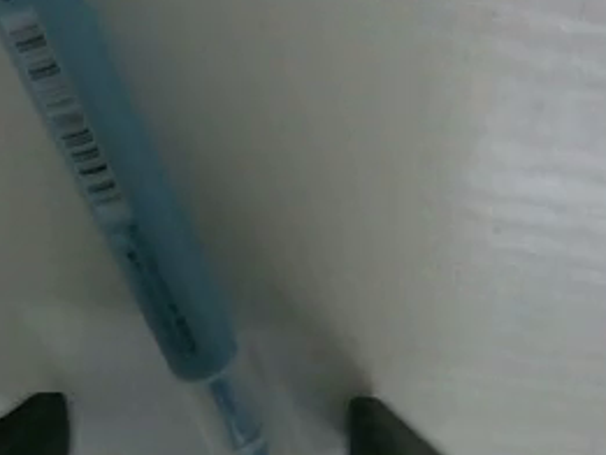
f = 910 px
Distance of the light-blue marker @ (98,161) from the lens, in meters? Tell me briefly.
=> From the viewpoint of this photo, the light-blue marker @ (98,161) is 0.116 meters away.
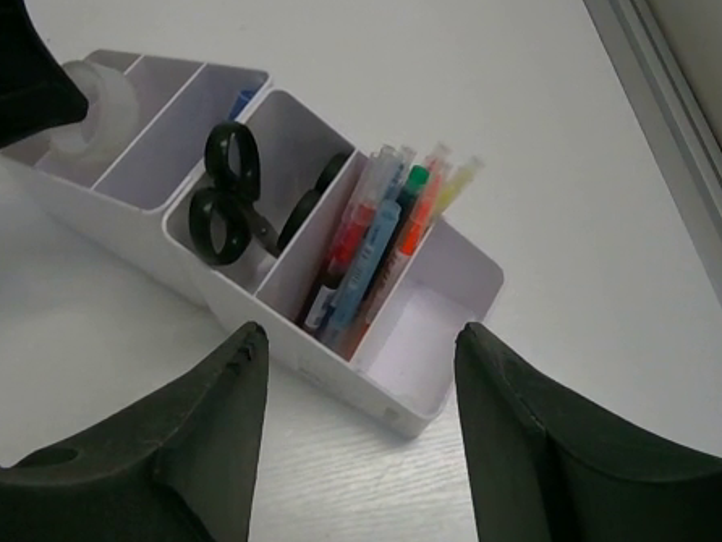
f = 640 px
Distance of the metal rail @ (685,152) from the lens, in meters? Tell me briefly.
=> From the viewpoint of this photo, the metal rail @ (685,152) is 0.479 meters away.
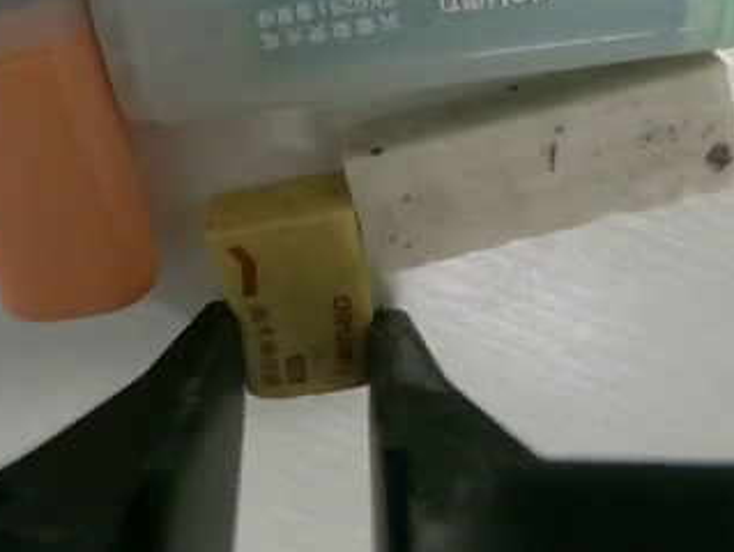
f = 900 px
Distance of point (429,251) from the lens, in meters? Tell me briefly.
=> From the viewpoint of this photo, point (429,251) is 0.131 meters away.
